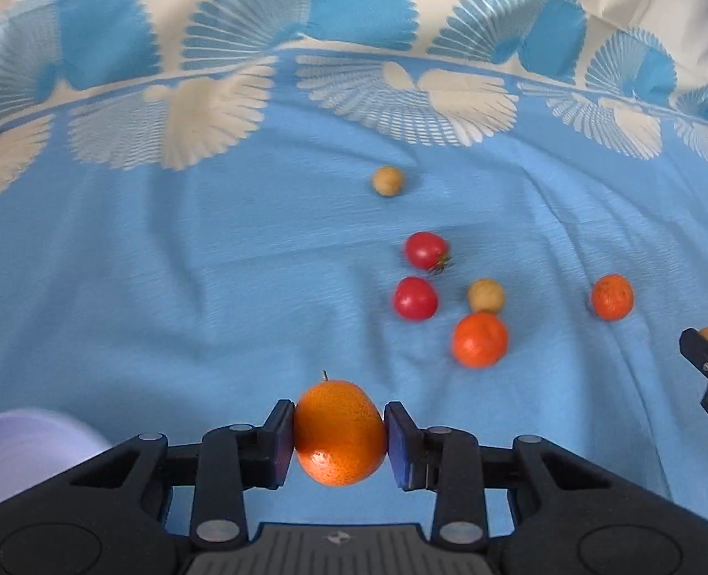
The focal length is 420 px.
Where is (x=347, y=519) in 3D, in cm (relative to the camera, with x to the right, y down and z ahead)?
(-0.3, 12.8, 20.3)

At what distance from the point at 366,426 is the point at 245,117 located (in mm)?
355

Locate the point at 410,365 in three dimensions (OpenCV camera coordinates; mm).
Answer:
(37, 50, 262)

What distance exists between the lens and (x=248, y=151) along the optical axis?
361 millimetres

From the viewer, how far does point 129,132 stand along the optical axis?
358 mm

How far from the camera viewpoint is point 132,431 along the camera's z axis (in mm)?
220

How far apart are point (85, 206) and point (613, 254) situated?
48.6cm

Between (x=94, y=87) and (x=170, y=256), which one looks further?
(x=94, y=87)

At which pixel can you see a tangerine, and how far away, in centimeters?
(340, 431), 12.1 centimeters

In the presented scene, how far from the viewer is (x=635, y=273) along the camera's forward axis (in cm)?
32.7

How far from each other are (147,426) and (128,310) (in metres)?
0.088

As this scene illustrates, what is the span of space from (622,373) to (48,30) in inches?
26.34

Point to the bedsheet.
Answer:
(132,300)

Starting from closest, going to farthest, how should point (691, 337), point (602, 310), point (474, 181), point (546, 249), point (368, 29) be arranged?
1. point (691, 337)
2. point (602, 310)
3. point (546, 249)
4. point (474, 181)
5. point (368, 29)

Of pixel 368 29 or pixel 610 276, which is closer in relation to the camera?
pixel 610 276

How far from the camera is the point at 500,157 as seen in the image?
1.274ft

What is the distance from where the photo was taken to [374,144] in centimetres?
37.6

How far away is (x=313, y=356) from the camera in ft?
0.853

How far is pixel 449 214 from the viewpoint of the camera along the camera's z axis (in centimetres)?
33.9
